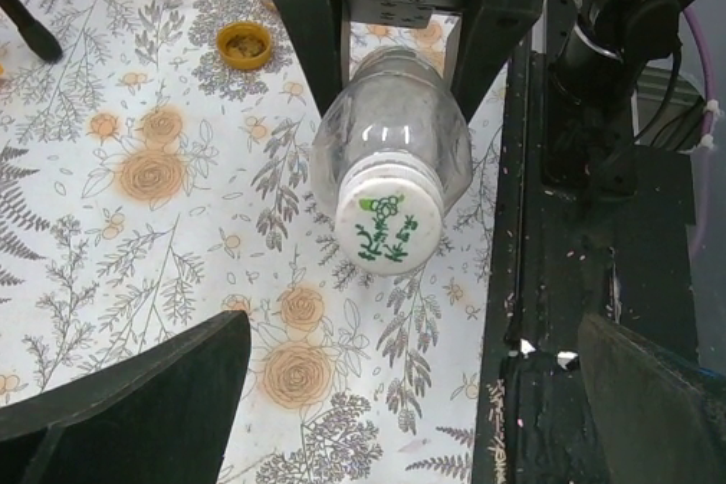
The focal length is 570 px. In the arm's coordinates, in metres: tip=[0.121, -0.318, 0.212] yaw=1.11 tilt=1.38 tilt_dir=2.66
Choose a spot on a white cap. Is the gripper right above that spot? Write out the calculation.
White cap: at (384, 229)
Spot straight below the gripper: (381, 452)
Offset right in the image ≈ -0.010 m
Offset up in the image ≈ 0.024 m
Image right, in the arm's axes = (cos(yaw), sin(yaw)) = (cos(1.11), sin(1.11)) = (0.445, 0.896)
Image up, in the arm's axes = (-sin(yaw), cos(yaw)) = (-0.896, 0.445)
Move = offset right × image right + offset up × image up = -0.010 × (0.445, 0.896) + 0.024 × (-0.896, 0.445) = (-0.026, 0.002) m
Target = tip + move = (0.121, -0.318) + (-0.026, 0.002) = (0.095, -0.316) m
Distance to move = √((-0.026)² + 0.002²) = 0.026 m
Lined up (within 0.02 m)? 0.026 ≥ 0.02, so no
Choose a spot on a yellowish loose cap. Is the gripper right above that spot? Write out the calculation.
Yellowish loose cap: at (246, 45)
Spot straight below the gripper: (381, 452)
Offset right in the image ≈ -0.116 m
Offset up in the image ≈ 0.296 m
Image right, in the arm's axes = (cos(yaw), sin(yaw)) = (cos(1.11), sin(1.11)) = (0.445, 0.896)
Image up, in the arm's axes = (-sin(yaw), cos(yaw)) = (-0.896, 0.445)
Move = offset right × image right + offset up × image up = -0.116 × (0.445, 0.896) + 0.296 × (-0.896, 0.445) = (-0.317, 0.028) m
Target = tip + move = (0.121, -0.318) + (-0.317, 0.028) = (-0.196, -0.290) m
Distance to move = √((-0.317)² + 0.028²) = 0.318 m
Lined up (within 0.02 m)? 0.318 ≥ 0.02, so no
